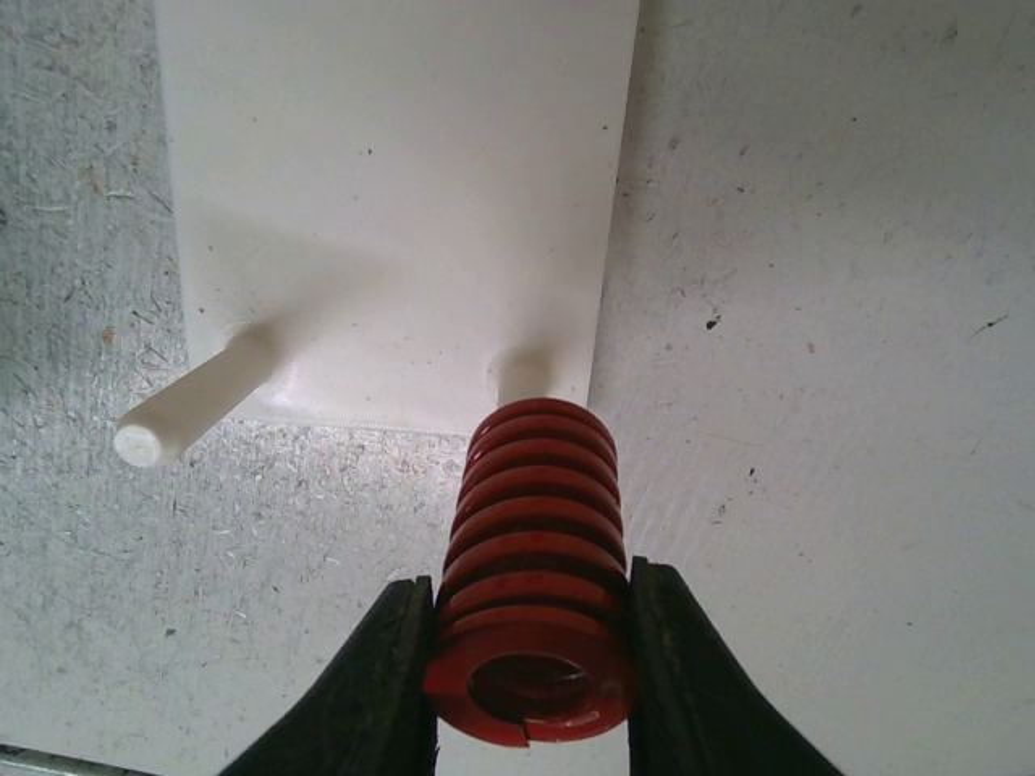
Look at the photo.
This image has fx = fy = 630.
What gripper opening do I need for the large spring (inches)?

1 inch

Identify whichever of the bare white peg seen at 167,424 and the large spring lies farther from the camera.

the bare white peg

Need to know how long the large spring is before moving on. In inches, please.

2 inches

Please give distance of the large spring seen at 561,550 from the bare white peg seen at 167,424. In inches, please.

4 inches

